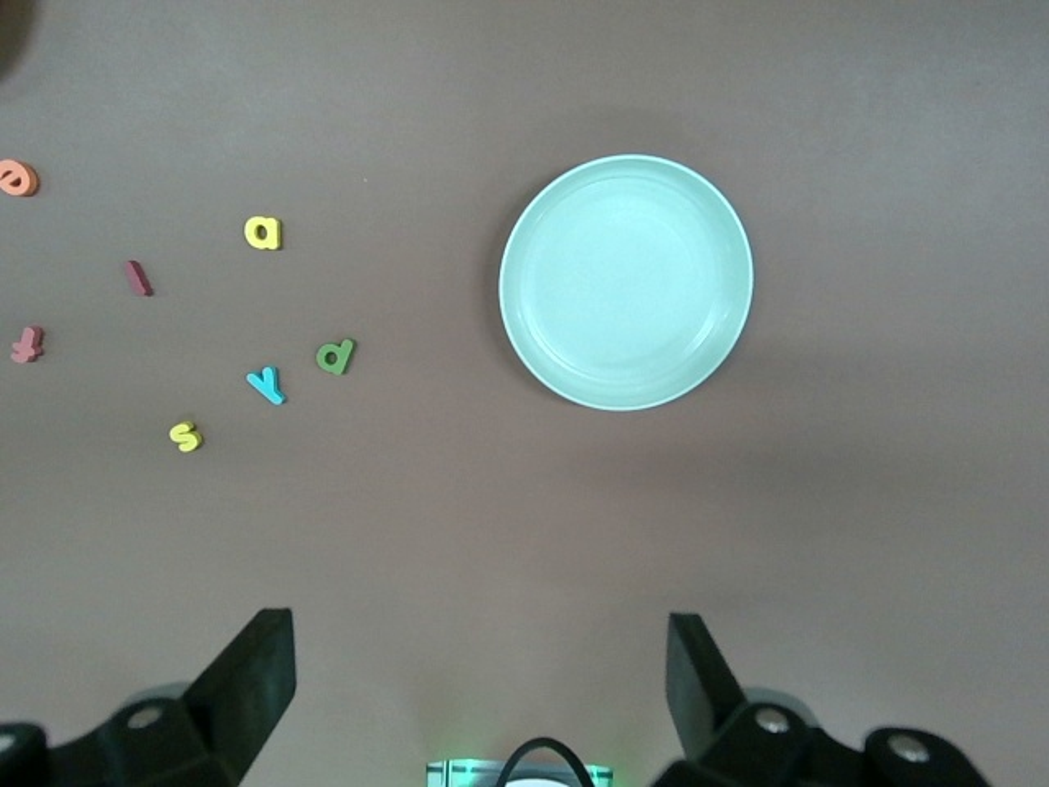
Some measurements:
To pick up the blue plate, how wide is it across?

19.6 centimetres

